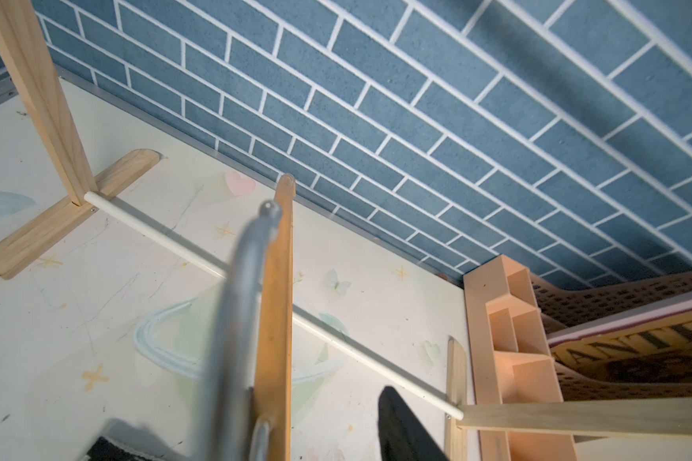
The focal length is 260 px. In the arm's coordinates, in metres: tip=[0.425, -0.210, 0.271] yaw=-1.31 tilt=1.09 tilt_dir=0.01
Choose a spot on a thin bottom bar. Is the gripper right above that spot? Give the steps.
Thin bottom bar: pixel (305, 320)
Going straight down, the gripper lands at: (216, 412)
Error right in the image ≈ 0.101 m
Error up in the image ≈ 0.107 m
Image right, in the arm's axes = (cos(yaw), sin(yaw)) = (cos(-1.31), sin(-1.31)) = (0.258, -0.966)
Image up, in the arm's axes = (-sin(yaw), cos(yaw)) = (0.966, 0.258)
Move = error right * image right + error up * image up = 0.101 * (0.258, -0.966) + 0.107 * (0.966, 0.258) = (0.129, -0.070) m
Goal = tip + move = (0.425, -0.210) + (0.129, -0.070) = (0.554, -0.280) m
Distance to move = sqrt(0.129^2 + (-0.070)^2) = 0.147 m
Lined up (within 0.02 m)? 0.147 >= 0.02, so no
